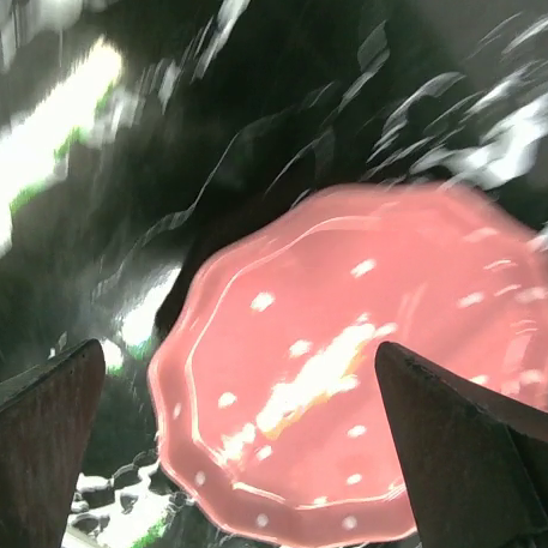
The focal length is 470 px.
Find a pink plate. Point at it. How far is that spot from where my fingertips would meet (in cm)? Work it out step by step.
Where the fingertips would meet: pixel (242, 353), depth ≈ 14.9 cm
Pink plate: pixel (275, 434), depth ≈ 23.4 cm
Ahead = object depth − fingertip depth = 23.4 − 14.9 = 8.5 cm
Right of the fingertips ≈ 1.5 cm
Down from the fingertips ≈ 5.2 cm
Straight-line distance = √(ahead² + right² + down²) = √(8.5² + 1.5² + 5.2²) = 10.1 cm
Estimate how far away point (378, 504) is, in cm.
25.8
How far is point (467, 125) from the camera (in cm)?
19.4
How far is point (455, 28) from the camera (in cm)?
17.9
